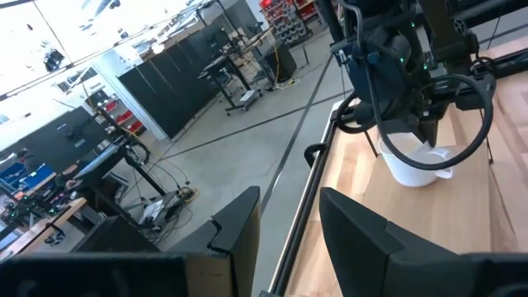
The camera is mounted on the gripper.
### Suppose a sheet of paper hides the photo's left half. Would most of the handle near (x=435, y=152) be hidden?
no

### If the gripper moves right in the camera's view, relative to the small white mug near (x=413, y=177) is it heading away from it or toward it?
toward it

